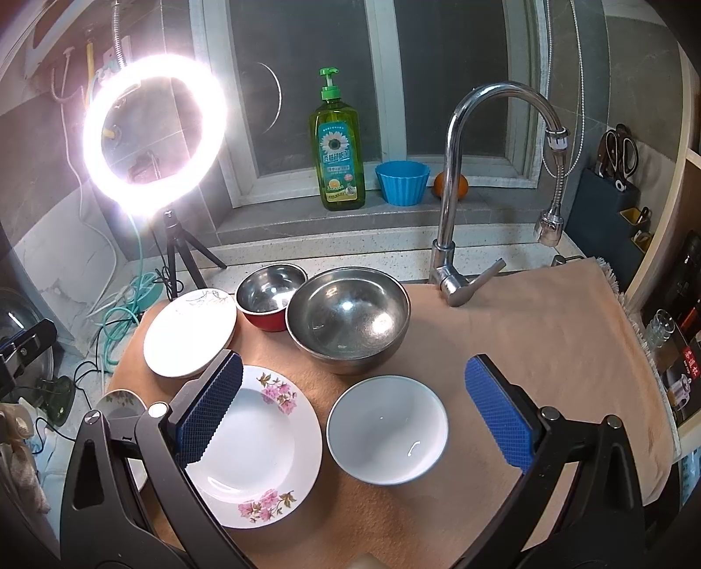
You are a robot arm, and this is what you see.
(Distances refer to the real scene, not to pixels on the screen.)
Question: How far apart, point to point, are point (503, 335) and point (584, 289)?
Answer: 21.1 cm.

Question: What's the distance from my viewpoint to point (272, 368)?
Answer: 32.9 cm.

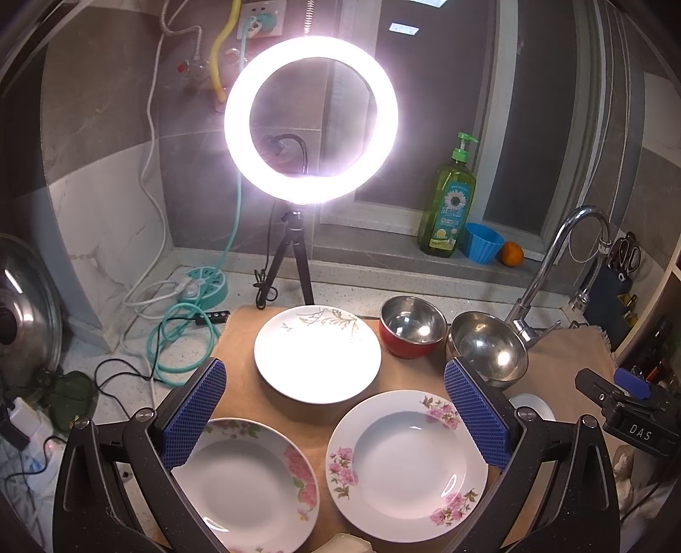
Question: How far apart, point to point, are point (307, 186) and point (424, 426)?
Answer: 37.3 cm.

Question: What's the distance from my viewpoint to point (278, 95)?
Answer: 36.4 cm.

